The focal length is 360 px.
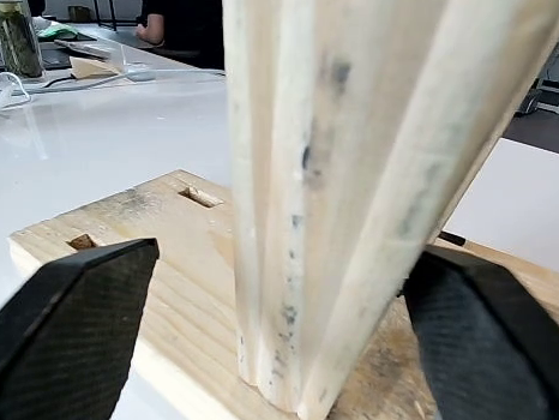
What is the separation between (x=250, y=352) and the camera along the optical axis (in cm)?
11.3

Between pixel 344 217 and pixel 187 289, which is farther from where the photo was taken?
pixel 187 289

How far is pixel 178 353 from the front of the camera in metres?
0.140

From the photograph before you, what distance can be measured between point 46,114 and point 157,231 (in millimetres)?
402

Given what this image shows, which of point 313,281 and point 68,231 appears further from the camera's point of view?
point 68,231

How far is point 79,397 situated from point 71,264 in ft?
0.077

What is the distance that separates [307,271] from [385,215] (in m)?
0.022

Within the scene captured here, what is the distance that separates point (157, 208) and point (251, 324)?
164mm

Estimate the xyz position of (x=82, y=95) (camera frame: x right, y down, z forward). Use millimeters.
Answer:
(-324, -187, 598)

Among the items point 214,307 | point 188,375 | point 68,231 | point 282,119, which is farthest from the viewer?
point 68,231

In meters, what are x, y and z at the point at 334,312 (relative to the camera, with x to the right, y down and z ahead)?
(0.012, 0.024, 0.082)

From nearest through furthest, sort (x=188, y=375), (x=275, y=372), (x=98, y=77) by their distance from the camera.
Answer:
(x=275, y=372) < (x=188, y=375) < (x=98, y=77)

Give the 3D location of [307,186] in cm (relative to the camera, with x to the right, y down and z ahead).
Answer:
(0.5, -0.4, 6.7)

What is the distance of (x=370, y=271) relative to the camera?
2.89 inches

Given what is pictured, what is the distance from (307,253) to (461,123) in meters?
0.037

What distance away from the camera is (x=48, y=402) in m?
0.053

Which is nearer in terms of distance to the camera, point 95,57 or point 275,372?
point 275,372

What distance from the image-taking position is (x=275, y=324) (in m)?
0.094

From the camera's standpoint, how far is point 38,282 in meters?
0.062

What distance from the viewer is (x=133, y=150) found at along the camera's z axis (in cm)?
40.4

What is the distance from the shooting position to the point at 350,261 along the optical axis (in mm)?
73

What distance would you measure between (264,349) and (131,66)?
77.2 cm

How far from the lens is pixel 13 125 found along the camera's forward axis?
1.491 ft
